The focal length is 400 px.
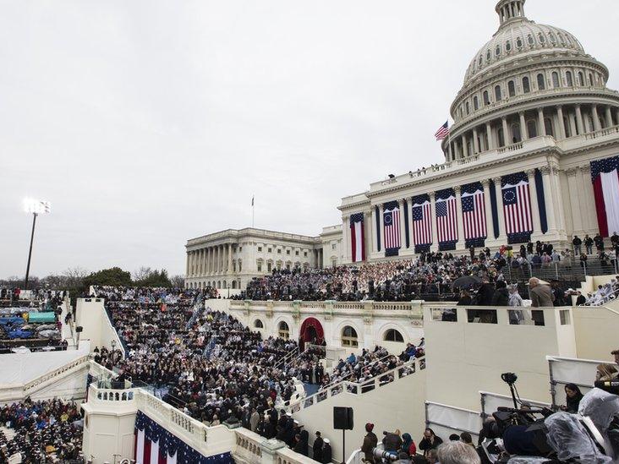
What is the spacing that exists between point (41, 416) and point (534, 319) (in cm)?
2692

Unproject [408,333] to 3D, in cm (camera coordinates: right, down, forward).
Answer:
(597, 620, 2512)

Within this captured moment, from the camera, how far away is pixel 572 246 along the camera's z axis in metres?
38.0

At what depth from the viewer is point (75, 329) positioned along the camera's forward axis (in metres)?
34.4

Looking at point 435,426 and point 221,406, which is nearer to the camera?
point 435,426

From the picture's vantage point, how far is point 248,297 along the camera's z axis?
41288mm

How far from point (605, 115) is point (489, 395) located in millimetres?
59852

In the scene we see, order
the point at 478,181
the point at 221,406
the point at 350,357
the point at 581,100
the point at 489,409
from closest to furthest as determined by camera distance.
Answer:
1. the point at 489,409
2. the point at 221,406
3. the point at 350,357
4. the point at 478,181
5. the point at 581,100

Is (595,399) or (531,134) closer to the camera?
(595,399)

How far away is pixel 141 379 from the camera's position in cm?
2266

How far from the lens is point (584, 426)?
290cm

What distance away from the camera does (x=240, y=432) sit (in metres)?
12.6

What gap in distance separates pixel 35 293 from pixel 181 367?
27.4 m

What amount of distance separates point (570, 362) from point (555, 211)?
108 ft

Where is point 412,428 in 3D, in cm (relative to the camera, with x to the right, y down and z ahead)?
(353, 684, 1434)

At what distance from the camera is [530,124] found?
55.5 metres

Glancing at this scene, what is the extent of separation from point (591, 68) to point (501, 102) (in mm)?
13828

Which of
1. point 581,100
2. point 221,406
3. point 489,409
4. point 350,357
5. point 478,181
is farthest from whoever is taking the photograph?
point 581,100

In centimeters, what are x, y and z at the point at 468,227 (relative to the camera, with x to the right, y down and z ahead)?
(1608, -41, 4251)

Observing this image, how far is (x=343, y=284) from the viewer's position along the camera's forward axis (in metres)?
36.0

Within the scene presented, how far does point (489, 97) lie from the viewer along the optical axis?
198ft

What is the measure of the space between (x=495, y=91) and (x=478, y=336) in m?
56.8

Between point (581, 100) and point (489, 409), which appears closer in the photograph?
point (489, 409)
